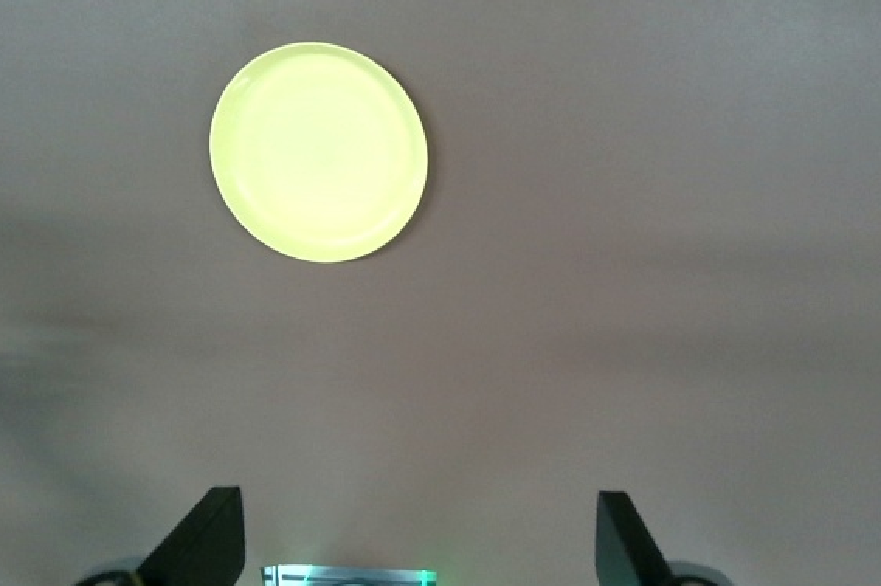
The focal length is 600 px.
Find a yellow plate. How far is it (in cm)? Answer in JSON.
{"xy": [318, 149], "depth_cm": 52.5}
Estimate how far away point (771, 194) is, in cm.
54.0
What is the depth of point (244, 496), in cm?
64.7
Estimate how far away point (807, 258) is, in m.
0.560
